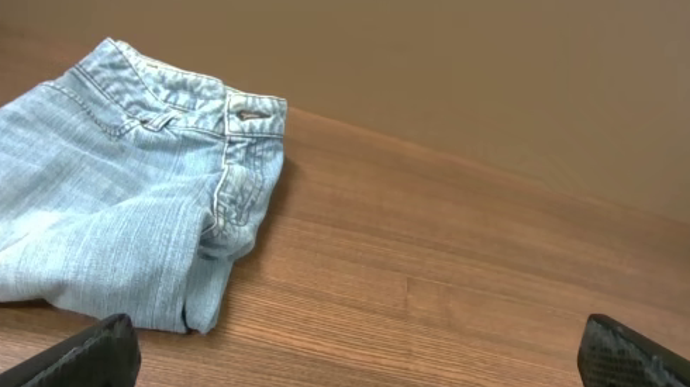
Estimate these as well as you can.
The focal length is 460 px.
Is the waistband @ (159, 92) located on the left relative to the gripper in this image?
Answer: yes
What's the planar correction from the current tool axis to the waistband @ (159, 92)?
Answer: 7.6 inches left; 1.8 inches down
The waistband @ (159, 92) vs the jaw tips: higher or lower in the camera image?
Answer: higher
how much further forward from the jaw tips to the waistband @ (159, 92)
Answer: 13.9 inches
